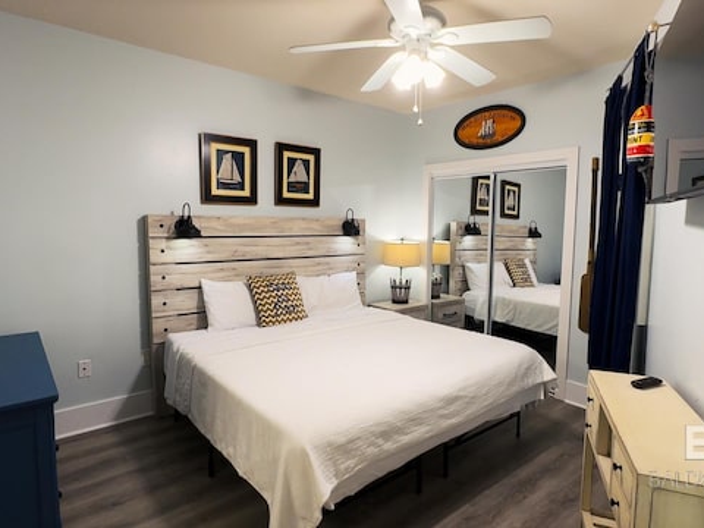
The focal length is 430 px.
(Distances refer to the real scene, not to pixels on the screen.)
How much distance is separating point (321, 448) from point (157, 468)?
1.39 m

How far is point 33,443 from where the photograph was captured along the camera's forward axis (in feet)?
5.38

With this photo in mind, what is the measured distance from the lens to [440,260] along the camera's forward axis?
4.40m

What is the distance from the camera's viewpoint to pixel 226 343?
107 inches

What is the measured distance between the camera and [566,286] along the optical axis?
132 inches

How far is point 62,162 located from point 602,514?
3572 mm

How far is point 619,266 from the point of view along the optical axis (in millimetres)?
2484

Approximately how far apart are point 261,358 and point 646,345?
7.35 ft

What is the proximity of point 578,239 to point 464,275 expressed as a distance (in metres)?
1.21

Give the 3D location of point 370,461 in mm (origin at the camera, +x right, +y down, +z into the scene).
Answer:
(77, 793, 1722)

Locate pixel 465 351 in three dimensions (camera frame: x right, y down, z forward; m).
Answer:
(0.69, 0.53, 2.56)

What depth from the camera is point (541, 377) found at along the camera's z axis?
259cm

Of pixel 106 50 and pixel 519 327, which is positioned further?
pixel 519 327

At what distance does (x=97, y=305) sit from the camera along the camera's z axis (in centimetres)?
293

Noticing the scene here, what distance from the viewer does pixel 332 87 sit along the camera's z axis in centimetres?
363

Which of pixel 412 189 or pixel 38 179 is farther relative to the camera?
pixel 412 189

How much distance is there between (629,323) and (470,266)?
6.05 feet

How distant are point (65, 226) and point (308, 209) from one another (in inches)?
70.6

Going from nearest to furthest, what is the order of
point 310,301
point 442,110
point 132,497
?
point 132,497 < point 310,301 < point 442,110

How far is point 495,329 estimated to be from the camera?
3977 millimetres

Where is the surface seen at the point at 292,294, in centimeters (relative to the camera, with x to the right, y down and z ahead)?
(-46, 23, 337)

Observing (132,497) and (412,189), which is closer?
(132,497)

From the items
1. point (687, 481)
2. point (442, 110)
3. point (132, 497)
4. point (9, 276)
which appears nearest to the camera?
point (687, 481)
